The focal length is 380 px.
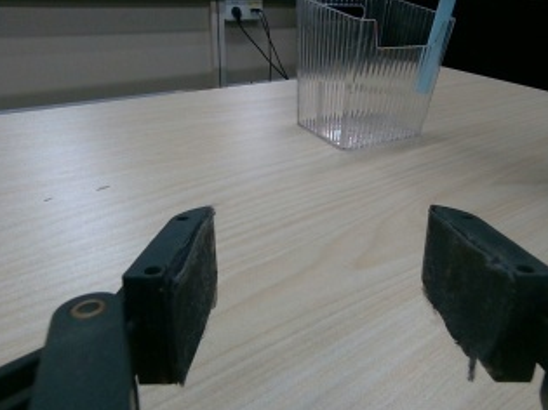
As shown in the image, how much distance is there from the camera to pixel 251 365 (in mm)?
144

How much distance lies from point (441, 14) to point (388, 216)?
0.599ft

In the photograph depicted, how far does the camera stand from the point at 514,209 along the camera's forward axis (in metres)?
0.251

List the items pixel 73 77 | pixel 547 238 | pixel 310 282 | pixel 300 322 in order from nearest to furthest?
pixel 300 322, pixel 310 282, pixel 547 238, pixel 73 77

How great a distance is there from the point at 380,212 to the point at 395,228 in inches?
0.72

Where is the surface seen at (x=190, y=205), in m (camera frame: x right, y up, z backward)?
(-0.052, -0.001, -0.241)

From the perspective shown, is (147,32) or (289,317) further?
(147,32)

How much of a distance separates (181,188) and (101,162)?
0.077 meters

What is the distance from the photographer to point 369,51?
277 millimetres

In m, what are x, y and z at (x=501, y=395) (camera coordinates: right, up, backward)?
(0.085, -0.071, -0.136)

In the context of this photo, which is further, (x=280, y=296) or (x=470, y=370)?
(x=280, y=296)

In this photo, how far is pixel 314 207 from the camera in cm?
24.4

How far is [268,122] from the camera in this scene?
38.1 cm

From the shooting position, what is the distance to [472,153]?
0.329 meters

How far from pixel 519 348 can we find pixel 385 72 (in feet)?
0.875

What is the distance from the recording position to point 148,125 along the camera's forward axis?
14.20 inches

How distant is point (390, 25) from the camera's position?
1.170 feet

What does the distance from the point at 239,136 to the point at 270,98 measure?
12.9cm

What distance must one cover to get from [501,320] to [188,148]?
28.3 centimetres

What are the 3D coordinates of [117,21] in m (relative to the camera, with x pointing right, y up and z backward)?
(-0.509, 0.599, -1.241)

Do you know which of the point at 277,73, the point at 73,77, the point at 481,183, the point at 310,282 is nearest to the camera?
the point at 310,282

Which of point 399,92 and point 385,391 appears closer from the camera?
point 385,391

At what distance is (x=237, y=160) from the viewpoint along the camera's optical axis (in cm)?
30.0
